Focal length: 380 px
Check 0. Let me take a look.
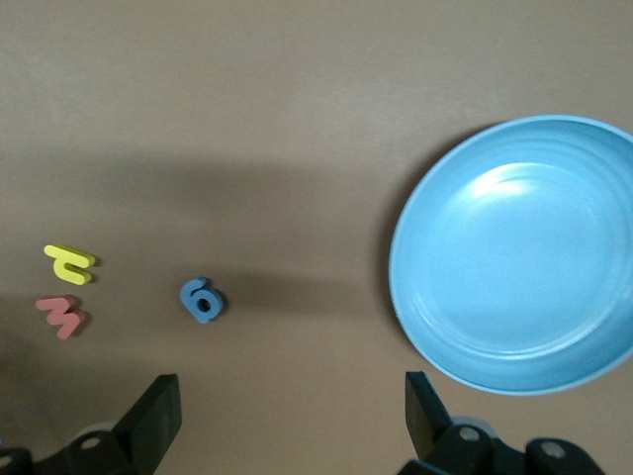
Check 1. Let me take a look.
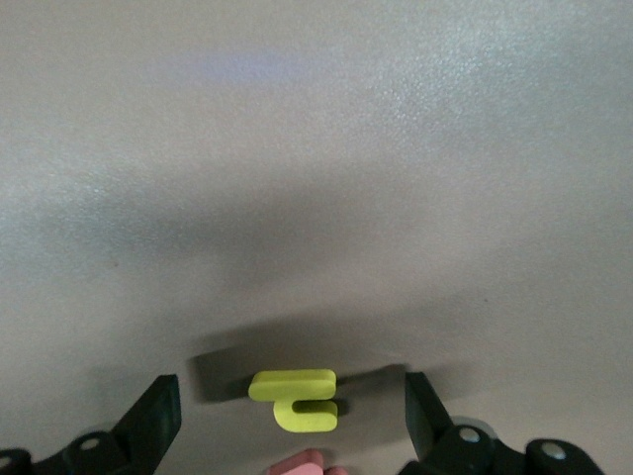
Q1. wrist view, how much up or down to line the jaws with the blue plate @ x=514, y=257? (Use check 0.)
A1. 0.033 m up

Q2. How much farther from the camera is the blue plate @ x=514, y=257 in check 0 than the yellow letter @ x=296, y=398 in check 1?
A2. 0.130 m

